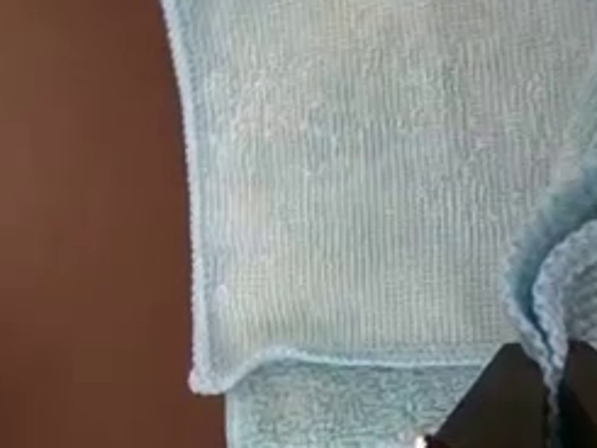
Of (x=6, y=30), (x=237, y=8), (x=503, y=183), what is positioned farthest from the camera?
(x=6, y=30)

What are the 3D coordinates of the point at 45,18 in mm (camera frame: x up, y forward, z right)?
(57, 241, -69)

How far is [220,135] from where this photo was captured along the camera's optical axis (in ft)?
0.678

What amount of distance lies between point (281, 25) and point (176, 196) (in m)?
0.054

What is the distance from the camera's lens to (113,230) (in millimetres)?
228

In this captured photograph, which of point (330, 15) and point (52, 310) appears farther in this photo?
point (52, 310)

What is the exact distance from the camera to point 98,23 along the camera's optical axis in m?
0.234

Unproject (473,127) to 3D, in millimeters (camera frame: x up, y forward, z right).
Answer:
(22, 175, 40)

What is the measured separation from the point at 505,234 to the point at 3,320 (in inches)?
5.78

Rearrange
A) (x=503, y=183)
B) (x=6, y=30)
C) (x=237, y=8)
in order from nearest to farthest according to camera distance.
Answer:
1. (x=503, y=183)
2. (x=237, y=8)
3. (x=6, y=30)

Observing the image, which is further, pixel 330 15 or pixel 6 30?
pixel 6 30

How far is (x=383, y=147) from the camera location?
0.607 ft

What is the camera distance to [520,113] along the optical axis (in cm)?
17.0

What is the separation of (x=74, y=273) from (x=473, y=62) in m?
0.125

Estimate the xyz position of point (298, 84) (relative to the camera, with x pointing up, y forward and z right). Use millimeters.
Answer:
(34, 197, 1)

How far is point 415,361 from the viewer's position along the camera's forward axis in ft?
0.584

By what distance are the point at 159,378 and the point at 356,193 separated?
76 mm

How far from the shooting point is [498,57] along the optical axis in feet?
0.569

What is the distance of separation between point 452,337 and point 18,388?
0.129 m

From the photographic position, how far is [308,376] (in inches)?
7.53

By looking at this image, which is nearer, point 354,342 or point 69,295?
point 354,342

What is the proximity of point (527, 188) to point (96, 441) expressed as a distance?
0.136 m

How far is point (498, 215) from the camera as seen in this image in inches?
6.74
